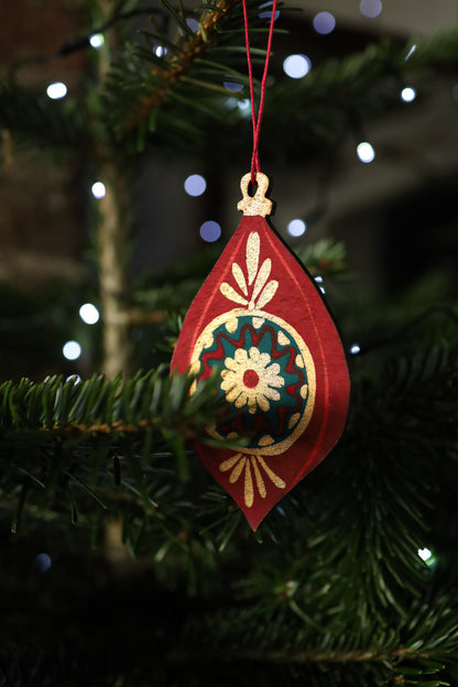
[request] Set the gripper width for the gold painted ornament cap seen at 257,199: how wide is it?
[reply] 0.011 m
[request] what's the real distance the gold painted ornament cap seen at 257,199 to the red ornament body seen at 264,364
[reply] 0.042 m
